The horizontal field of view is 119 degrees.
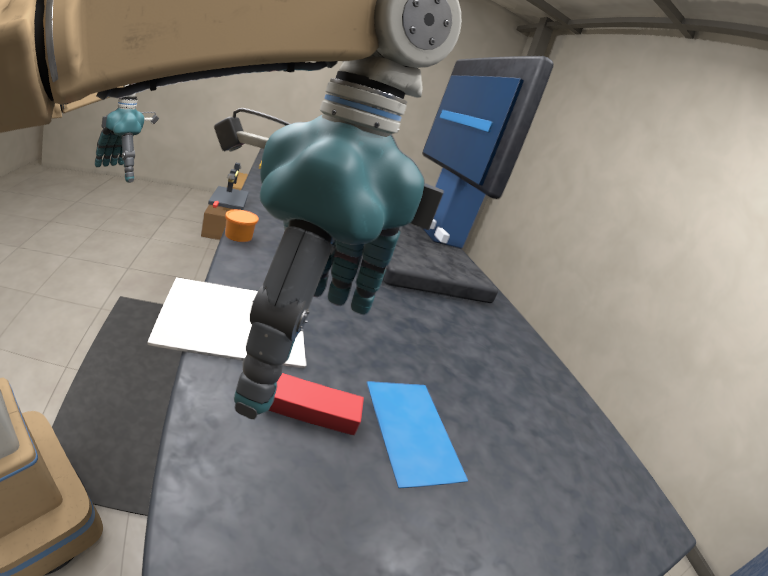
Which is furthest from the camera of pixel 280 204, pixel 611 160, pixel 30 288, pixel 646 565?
pixel 611 160

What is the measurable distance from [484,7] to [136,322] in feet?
15.089

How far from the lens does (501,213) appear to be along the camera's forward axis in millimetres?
3862

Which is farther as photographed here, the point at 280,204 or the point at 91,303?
the point at 91,303

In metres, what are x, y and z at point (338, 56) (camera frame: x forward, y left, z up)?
(0.188, 0.027, 0.137)

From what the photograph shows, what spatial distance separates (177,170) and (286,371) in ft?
12.947

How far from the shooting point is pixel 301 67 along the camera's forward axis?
0.212m

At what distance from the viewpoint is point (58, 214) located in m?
2.281

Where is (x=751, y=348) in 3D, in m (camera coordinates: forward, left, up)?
(1.327, -2.077, -0.342)

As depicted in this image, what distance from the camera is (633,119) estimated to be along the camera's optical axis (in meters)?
2.277

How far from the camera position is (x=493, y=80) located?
102.1 cm

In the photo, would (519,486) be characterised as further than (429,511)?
Yes

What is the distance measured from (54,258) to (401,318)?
2523mm

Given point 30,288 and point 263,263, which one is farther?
point 30,288

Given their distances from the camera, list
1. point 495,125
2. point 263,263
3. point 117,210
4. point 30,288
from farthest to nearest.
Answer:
point 117,210 > point 30,288 > point 495,125 > point 263,263

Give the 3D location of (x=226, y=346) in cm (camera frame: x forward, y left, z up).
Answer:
(58.9, 27.0, -10.0)

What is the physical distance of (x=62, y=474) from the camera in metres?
0.746

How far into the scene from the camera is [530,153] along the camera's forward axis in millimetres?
3495

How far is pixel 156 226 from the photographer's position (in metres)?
2.708

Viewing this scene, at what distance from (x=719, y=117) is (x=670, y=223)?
34.10 inches

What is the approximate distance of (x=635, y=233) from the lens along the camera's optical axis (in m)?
2.255

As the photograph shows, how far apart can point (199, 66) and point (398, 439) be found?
0.544 metres

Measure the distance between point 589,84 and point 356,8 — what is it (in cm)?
364.9
